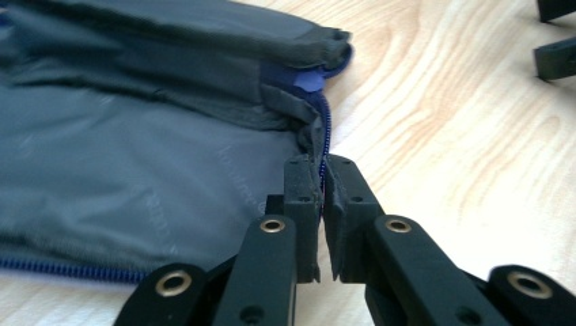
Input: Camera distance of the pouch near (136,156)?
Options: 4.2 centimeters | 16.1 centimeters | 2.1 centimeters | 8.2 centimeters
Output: 16.1 centimeters
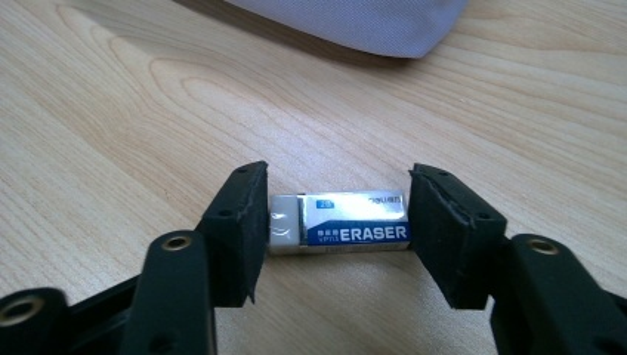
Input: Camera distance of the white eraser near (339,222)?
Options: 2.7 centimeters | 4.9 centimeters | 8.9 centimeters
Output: 8.9 centimeters
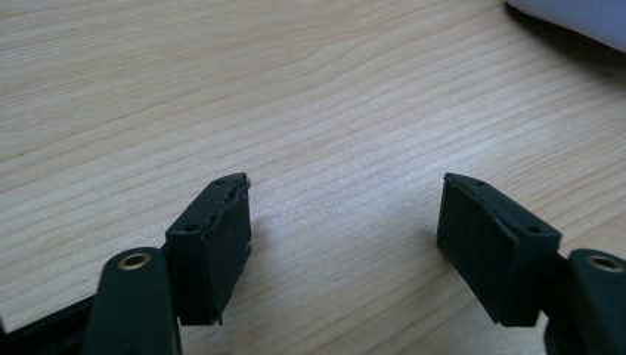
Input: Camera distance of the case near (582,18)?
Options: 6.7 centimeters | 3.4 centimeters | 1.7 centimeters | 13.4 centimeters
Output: 13.4 centimeters
